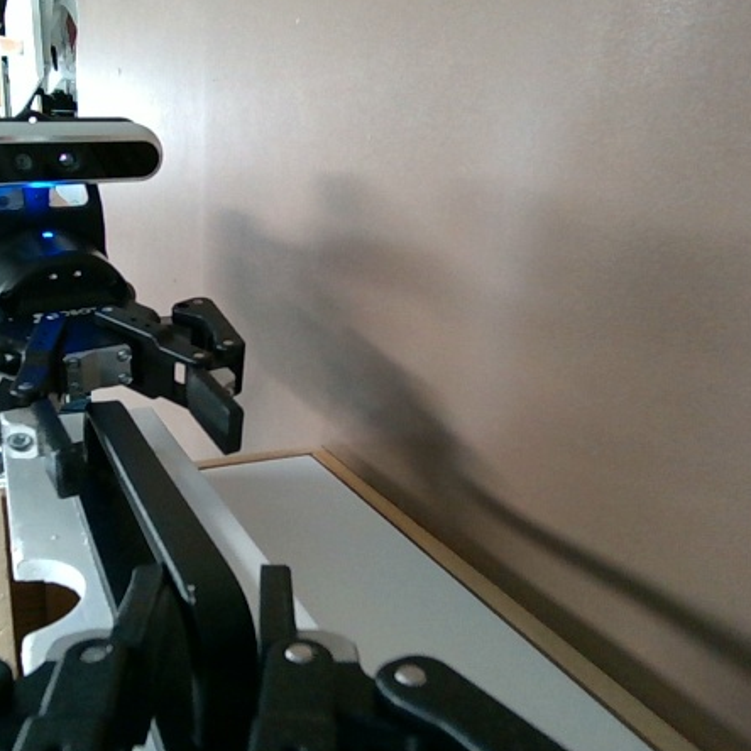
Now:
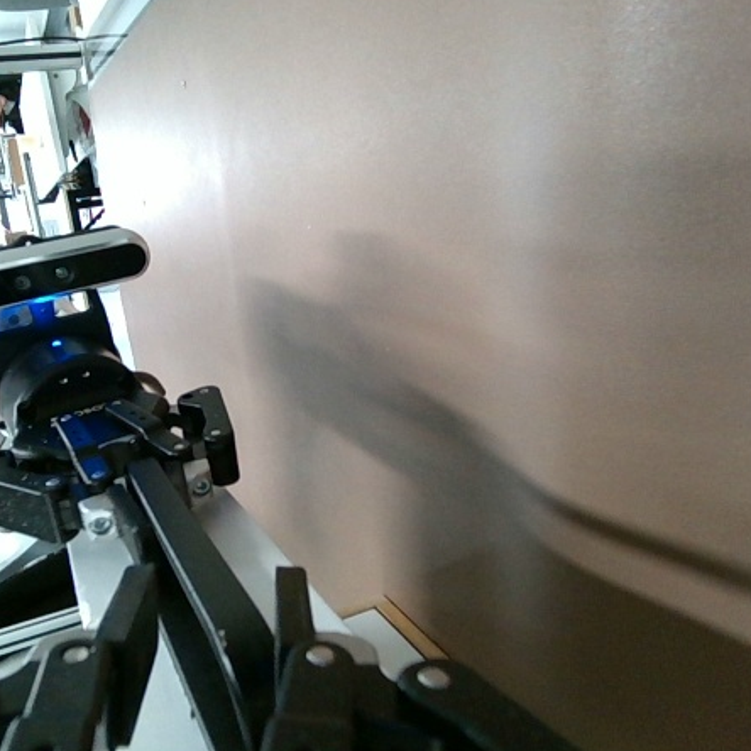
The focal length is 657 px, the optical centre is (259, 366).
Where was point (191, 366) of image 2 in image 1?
[146, 247]
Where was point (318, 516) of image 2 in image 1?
[260, 375]
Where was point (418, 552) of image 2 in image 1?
[369, 376]
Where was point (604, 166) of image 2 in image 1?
out of view
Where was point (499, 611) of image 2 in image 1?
[456, 415]
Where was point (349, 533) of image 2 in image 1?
[291, 382]
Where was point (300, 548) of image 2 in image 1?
hidden
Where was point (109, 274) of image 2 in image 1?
moved
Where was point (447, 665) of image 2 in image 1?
on the gripper
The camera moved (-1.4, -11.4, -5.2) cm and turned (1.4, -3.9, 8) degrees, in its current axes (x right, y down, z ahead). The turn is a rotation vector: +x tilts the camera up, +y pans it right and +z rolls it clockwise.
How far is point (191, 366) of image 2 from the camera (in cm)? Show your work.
In image 1: (146, 247)
Lens distortion: small
With the camera's turn undone = (146, 247) rotated by (-1.4, 3.9, -8) degrees = (178, 278)
Disparity in y = 278 − 366 = -88 px
Pixels from centre = 278 − 366 = -88 px
Depth = (focal length × move down − pixels from centre × move ahead) ÷ disparity = (657 × (-11.4) − (-88) × (-5.2)) ÷ (-88) = (-7489.8 − 457.6) ÷ (-88) = -7947.4 ÷ (-88) = 90.3 cm
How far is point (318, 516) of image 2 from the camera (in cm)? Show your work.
In image 1: (260, 375)
Lens distortion: small
With the camera's turn undone = (260, 375) rotated by (-1.4, 3.9, -8) degrees = (307, 388)
Disparity in y = 388 − 516 = -128 px
Pixels from centre = 388 − 366 = 22 px
Depth = (focal length × move down − pixels from centre × move ahead) ÷ disparity = (657 × (-11.4) − 22 × (-5.2)) ÷ (-128) = (-7489.8 − (-114.4)) ÷ (-128) = -7375.4 ÷ (-128) = 57.6 cm
